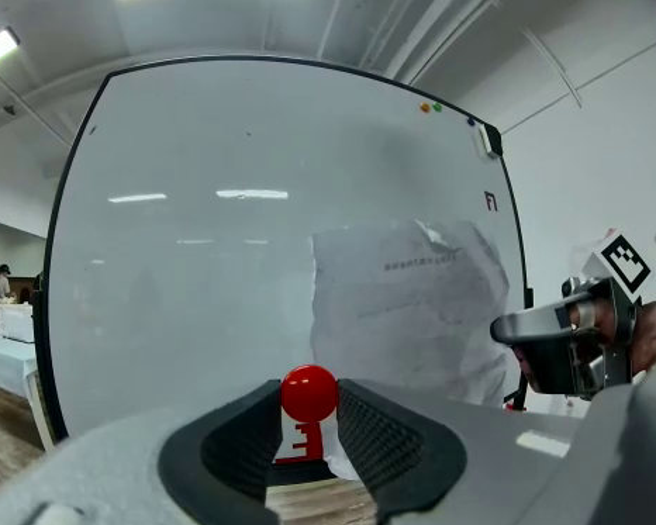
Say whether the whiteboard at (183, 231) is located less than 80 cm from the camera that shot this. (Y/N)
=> Y
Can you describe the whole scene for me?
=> A large black-framed whiteboard fills most of the view, with a wrinkled sheet of paper on it and a few small colored magnets near its top right corner. In front, a black gripper is at a round red object, and on the right a hand holds another device near a black-and-white square marker. The room has a pale ceiling with lights, and a table and part of a person are visible at the far left.
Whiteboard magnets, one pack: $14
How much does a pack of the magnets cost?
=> $14
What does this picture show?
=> A black two-fingered gripper is at a round red object in front of a large whiteboard with a crumpled sheet of paper on it.
